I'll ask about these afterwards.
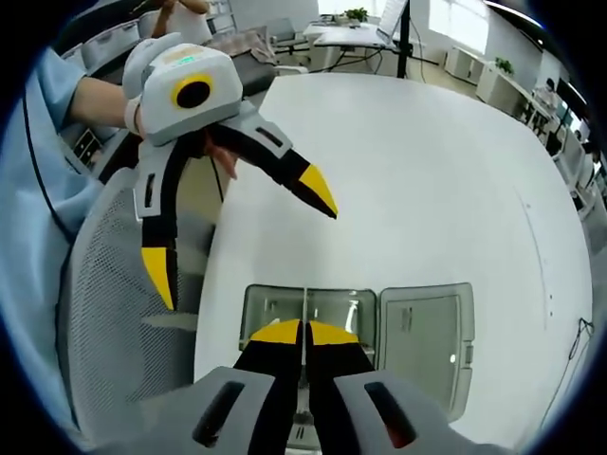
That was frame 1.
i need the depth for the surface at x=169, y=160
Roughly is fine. 120 mm
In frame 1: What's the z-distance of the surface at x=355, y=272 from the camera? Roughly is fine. 213 mm
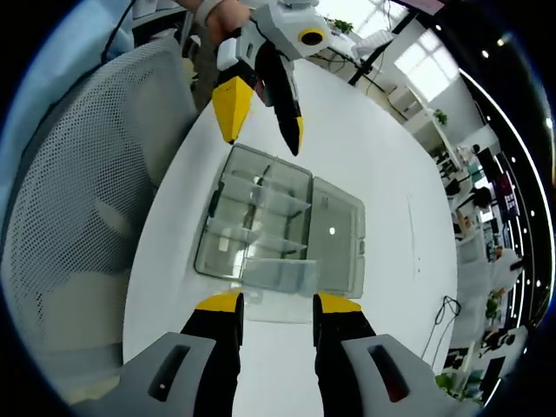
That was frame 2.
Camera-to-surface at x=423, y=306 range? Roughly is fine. 350 mm
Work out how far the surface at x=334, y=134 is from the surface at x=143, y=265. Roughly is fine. 445 mm
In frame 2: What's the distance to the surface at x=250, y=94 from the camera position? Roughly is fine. 106 mm
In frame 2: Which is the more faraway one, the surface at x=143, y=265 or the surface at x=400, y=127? The surface at x=400, y=127
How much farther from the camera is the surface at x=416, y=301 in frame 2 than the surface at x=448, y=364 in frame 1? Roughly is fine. 209 mm
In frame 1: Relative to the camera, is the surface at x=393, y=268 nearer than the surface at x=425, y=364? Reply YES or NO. NO
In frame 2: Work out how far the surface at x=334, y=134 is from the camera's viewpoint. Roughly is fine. 394 mm
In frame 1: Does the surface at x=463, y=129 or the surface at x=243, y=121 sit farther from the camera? The surface at x=463, y=129
